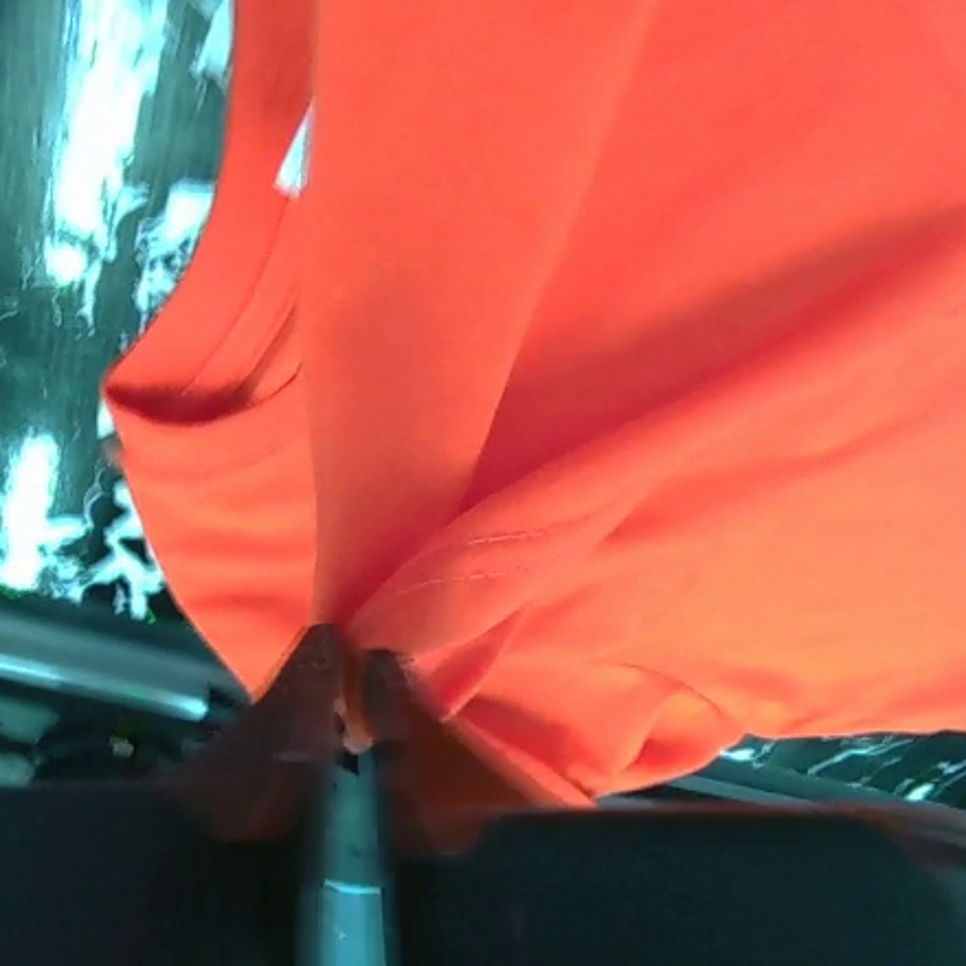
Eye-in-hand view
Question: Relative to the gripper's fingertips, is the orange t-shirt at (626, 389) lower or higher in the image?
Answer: Higher

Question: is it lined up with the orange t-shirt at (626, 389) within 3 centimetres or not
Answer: No

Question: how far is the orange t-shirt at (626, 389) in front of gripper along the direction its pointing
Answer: 8.6 centimetres

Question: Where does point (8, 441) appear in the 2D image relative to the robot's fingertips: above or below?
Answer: Above

